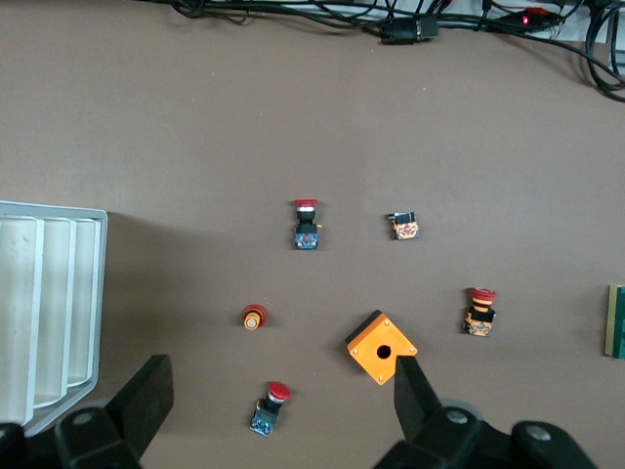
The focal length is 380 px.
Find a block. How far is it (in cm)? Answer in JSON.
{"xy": [376, 342], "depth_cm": 56.2}
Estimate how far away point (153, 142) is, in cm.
59.5
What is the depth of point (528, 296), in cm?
63.6
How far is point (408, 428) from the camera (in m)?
0.129
